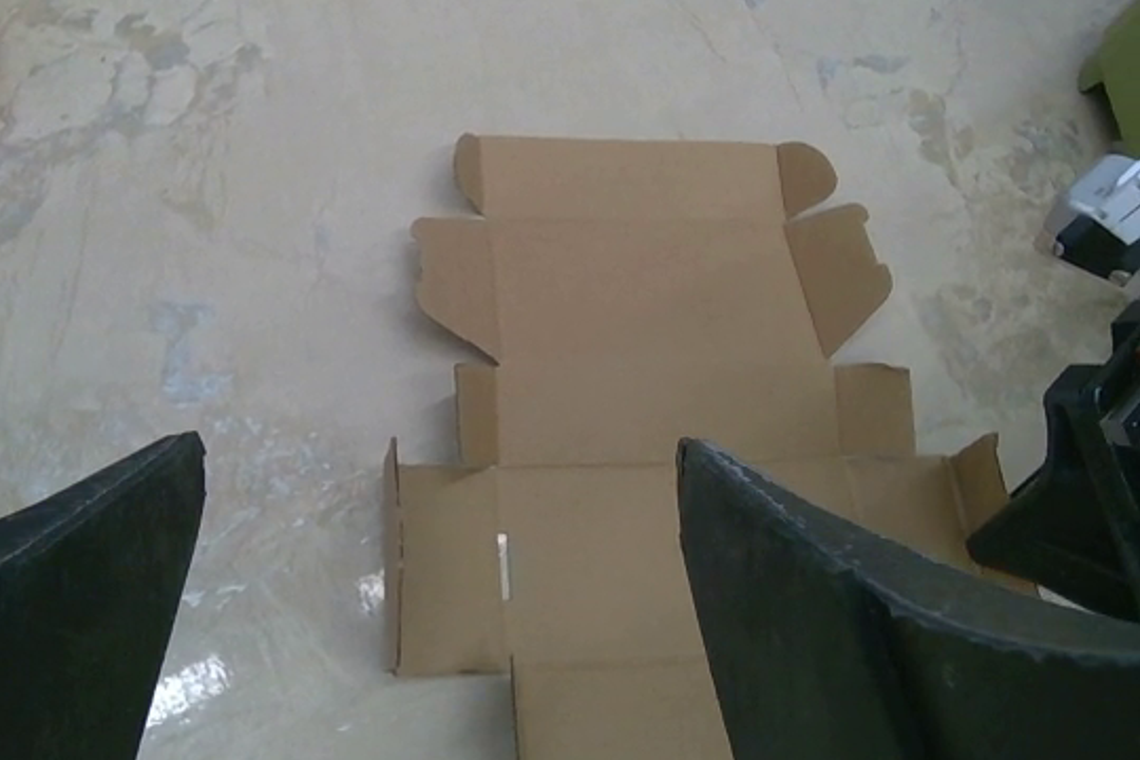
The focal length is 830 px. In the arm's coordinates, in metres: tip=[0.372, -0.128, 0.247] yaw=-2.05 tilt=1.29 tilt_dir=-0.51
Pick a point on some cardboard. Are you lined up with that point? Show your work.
Cardboard: pixel (653, 292)
Going straight down, the gripper lands at: (405, 607)
Gap right in the picture ≈ 0.126 m
Gap up in the picture ≈ 0.163 m
Picture right, in the arm's axes = (cos(yaw), sin(yaw)) = (cos(-2.05), sin(-2.05)) = (-0.461, -0.887)
Picture up, in the arm's axes = (-sin(yaw), cos(yaw)) = (0.887, -0.461)
Move = gap right × picture right + gap up × picture up = 0.126 × (-0.461, -0.887) + 0.163 × (0.887, -0.461) = (0.086, -0.187) m
New position = tip + move = (0.372, -0.128) + (0.086, -0.187) = (0.458, -0.315) m
Length of the move = √(0.086² + (-0.187)²) = 0.206 m
Lined up (within 0.02 m)? 0.206 ≥ 0.02, so no
